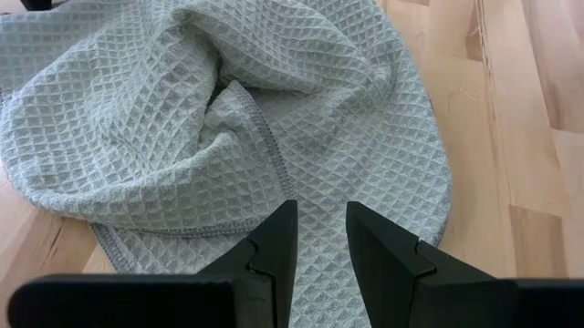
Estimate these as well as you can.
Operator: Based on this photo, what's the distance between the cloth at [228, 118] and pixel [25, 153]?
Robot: Measured in 3D, the distance from the cloth at [228, 118] to pixel [25, 153] is 130 mm.
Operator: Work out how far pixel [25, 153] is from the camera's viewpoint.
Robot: Along the camera's viewing axis, pixel [25, 153] is 175 mm out.
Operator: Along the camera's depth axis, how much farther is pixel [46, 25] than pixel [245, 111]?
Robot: With pixel [245, 111] set to zero depth, pixel [46, 25] sits at 59 mm.
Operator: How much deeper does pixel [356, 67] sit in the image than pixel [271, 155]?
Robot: Depth-wise, pixel [356, 67] exceeds pixel [271, 155] by 37 mm.
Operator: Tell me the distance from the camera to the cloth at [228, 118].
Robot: Seen from the camera, the cloth at [228, 118] lies at a depth of 154 mm.
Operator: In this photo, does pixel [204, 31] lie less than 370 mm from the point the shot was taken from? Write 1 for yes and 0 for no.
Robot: 1
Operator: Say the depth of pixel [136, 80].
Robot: Seen from the camera, pixel [136, 80] lies at a depth of 157 mm.
